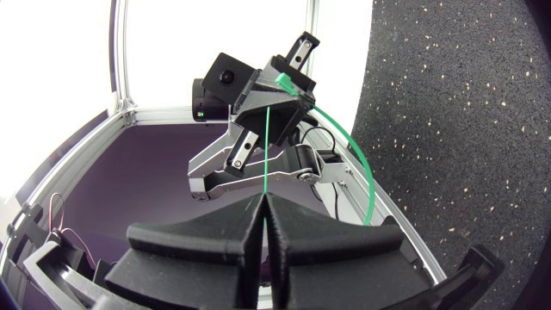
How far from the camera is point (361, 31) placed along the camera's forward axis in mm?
378

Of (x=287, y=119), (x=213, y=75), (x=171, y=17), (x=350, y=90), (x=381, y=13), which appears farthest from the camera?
(x=171, y=17)

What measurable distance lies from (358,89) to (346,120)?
0.095m

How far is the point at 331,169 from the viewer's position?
0.434 meters

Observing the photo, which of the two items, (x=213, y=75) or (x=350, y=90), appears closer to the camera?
(x=213, y=75)

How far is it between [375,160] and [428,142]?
0.141 meters

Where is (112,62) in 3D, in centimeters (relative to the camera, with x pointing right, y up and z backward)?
(-62.4, 33.3, -54.9)

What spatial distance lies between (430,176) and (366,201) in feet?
0.511

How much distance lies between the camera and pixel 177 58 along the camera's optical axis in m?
0.642

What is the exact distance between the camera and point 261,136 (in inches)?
6.95

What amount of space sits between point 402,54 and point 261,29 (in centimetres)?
53.8

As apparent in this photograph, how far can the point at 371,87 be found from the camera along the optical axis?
1.184ft

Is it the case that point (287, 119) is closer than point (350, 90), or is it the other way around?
point (287, 119)

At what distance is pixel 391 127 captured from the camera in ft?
1.022

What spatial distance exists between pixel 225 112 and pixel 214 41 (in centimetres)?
51.5

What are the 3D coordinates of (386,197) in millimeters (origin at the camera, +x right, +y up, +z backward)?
(228, -101, -318)

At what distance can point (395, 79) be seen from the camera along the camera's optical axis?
0.288m

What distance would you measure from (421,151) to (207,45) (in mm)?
723

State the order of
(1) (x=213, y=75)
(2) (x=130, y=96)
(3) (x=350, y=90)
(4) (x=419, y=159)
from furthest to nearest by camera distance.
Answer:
1. (2) (x=130, y=96)
2. (3) (x=350, y=90)
3. (4) (x=419, y=159)
4. (1) (x=213, y=75)

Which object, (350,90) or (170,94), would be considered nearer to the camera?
(350,90)

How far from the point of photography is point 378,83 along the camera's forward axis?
337 millimetres

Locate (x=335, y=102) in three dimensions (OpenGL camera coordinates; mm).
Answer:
(199, 127, -544)

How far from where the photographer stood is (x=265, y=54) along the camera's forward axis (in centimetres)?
69.0
